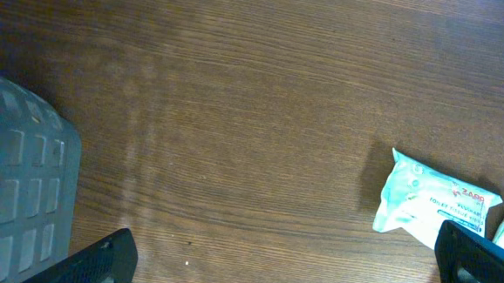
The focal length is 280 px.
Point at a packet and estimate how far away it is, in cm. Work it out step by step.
Position in the image: (427, 198)
Opposite edges: (383, 189), (483, 234)
Apparent size = √((483 - 383)² + (234 - 189)²) = 110 px
True size ≈ 10.4 cm
Depth = focal length · true size / apparent size = 280 · 10.4 / 110 = 26.5 cm
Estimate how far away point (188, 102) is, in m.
0.294
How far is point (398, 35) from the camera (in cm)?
31.6
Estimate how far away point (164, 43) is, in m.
0.300
